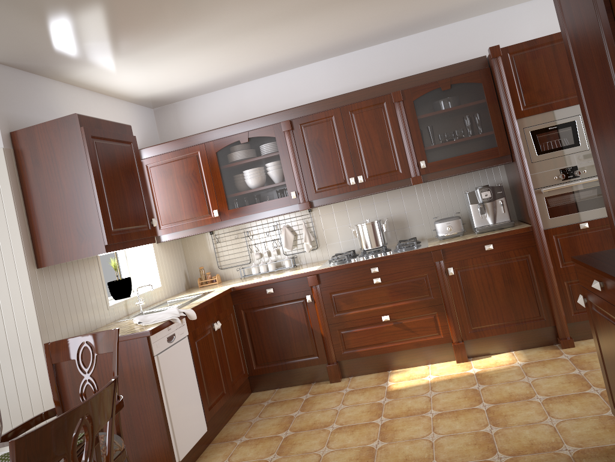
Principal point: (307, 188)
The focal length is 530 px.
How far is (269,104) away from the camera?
14.9 ft

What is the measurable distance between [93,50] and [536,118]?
2.86m

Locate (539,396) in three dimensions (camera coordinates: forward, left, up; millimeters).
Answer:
(2826, -1236, -1107)

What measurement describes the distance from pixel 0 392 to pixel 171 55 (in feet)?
7.21

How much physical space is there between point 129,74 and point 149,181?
94 centimetres

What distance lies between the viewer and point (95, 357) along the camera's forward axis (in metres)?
2.17

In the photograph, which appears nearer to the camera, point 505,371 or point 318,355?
point 505,371

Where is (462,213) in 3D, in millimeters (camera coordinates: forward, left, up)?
(4214, -1232, -196)

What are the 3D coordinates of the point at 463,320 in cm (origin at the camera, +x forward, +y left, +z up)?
(366, -108, -91)

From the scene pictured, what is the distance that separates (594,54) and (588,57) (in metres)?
0.07

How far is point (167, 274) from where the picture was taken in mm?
4341

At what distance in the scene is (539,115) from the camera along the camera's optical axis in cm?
356

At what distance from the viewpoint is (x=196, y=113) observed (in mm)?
4688

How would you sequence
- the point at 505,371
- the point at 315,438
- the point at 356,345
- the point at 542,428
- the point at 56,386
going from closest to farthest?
1. the point at 56,386
2. the point at 542,428
3. the point at 315,438
4. the point at 505,371
5. the point at 356,345

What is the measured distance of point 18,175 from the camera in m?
2.97

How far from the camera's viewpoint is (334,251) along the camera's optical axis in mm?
4429

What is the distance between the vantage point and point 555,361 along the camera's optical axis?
10.7 ft

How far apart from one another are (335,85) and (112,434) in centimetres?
355

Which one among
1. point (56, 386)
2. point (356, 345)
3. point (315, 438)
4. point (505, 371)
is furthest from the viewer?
point (356, 345)

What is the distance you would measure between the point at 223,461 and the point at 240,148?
217 centimetres

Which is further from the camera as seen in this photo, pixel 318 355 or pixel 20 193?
pixel 318 355

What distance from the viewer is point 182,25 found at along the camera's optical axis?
308 cm

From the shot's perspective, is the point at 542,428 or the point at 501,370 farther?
the point at 501,370
